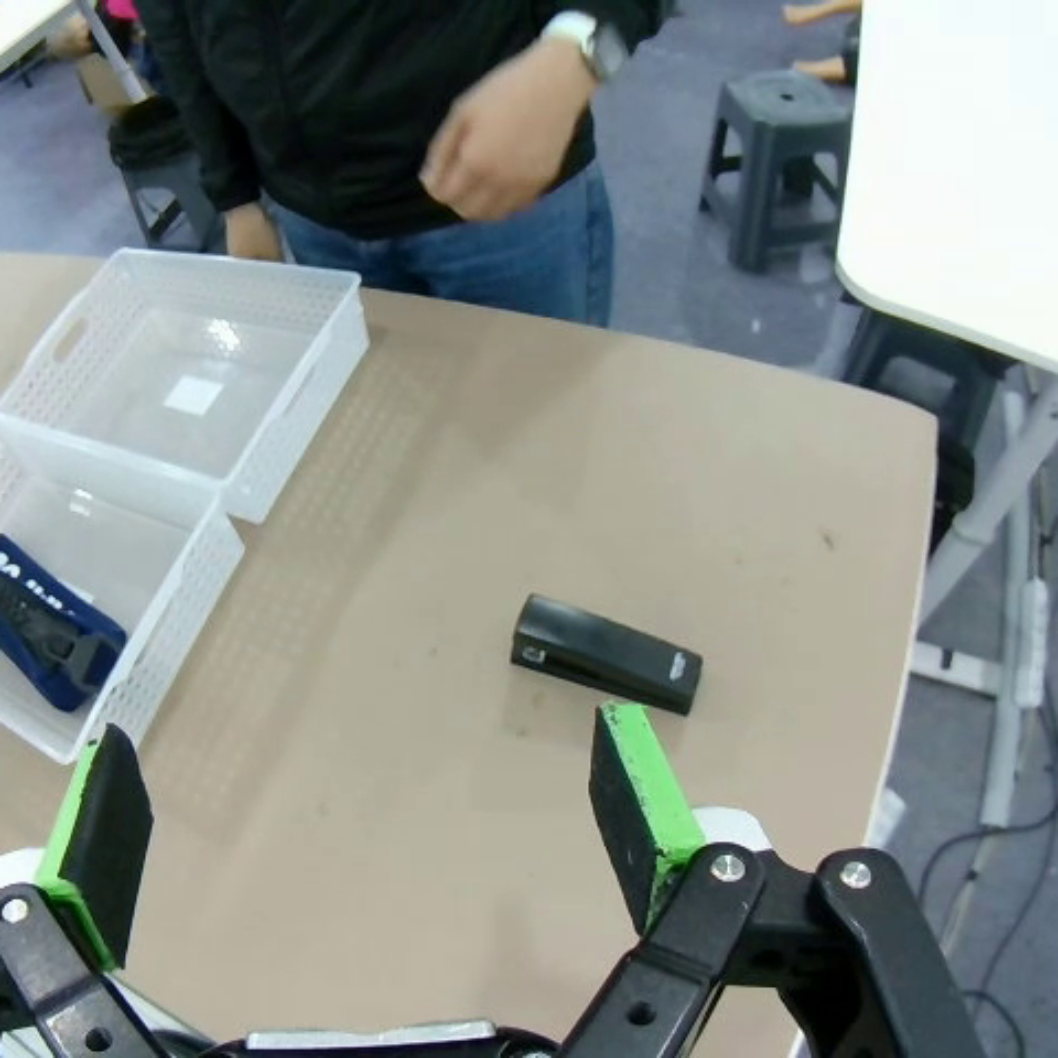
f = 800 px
Along its longest axis, the black stapler measures 4.4 inches.
The z-distance from the camera to the black stapler is 18.0 inches.
